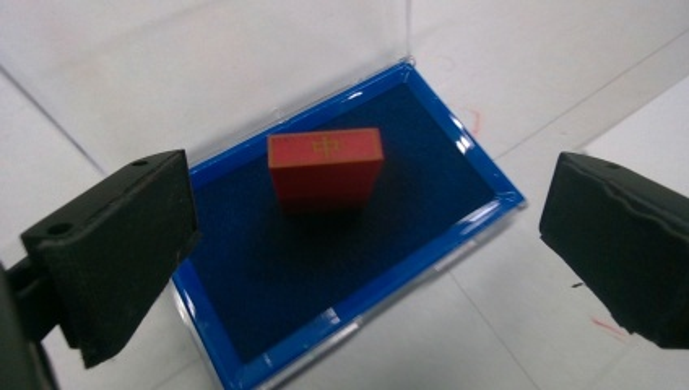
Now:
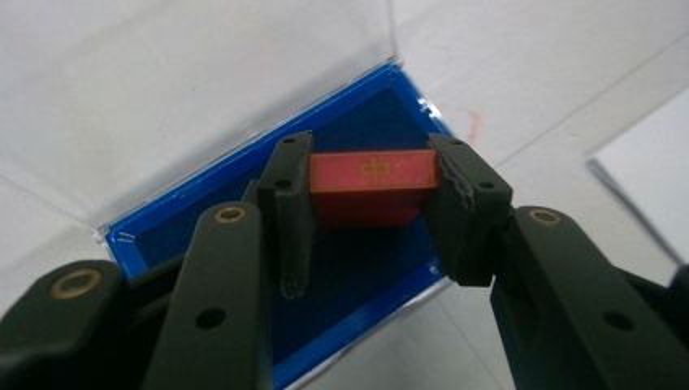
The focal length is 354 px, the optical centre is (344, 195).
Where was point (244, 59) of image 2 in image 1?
[268, 57]
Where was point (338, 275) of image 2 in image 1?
[362, 244]
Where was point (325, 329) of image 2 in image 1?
[351, 293]
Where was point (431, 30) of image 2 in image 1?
[435, 42]
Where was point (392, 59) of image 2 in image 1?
[406, 58]
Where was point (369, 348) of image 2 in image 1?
[388, 319]
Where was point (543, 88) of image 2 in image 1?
[535, 94]
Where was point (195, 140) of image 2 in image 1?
[221, 125]
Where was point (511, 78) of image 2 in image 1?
[506, 85]
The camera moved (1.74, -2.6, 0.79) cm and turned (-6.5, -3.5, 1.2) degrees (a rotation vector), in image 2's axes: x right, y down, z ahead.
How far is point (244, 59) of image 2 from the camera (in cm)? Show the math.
Same point in image 1: (268, 57)
Lens distortion: small
Corrected for the turn = (268, 57) rotated by (6.5, 3.5, -1.2) degrees = (284, 12)
Parallax in y = 12 − 59 = -47 px
Pixels from centre = 12 − 195 = -183 px
Depth = (focal length × move down − pixels from centre × move ahead) / parallax = (354 × (-2.6) − (-183) × 0.79) / (-47) = (-920.4 − (-144.57)) / (-47) = -775.83 / (-47) = 16.5 cm
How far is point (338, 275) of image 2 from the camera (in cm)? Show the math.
Same point in image 1: (362, 244)
Lens distortion: small
Corrected for the turn = (362, 244) rotated by (6.5, 3.5, -1.2) degrees = (384, 203)
Parallax in y = 203 − 275 = -72 px
Pixels from centre = 203 − 195 = 8 px
Depth = (focal length × move down − pixels from centre × move ahead) / parallax = (354 × (-2.6) − 8 × 0.79) / (-72) = (-920.4 − 6.32) / (-72) = -926.72 / (-72) = 12.9 cm
